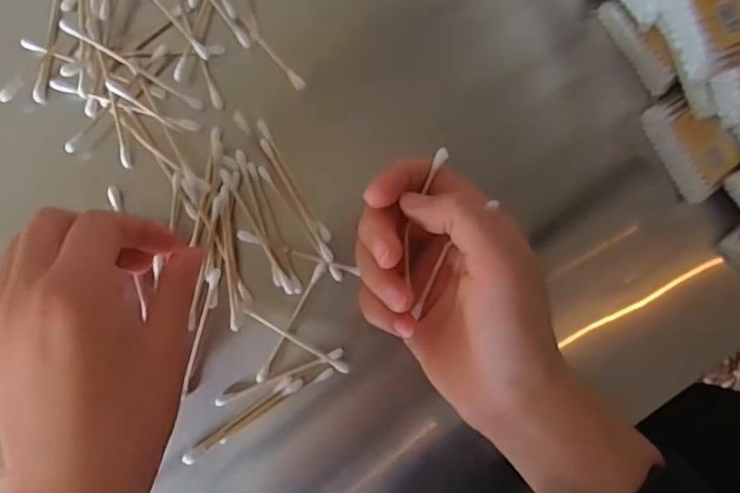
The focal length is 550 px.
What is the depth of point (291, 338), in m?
0.289
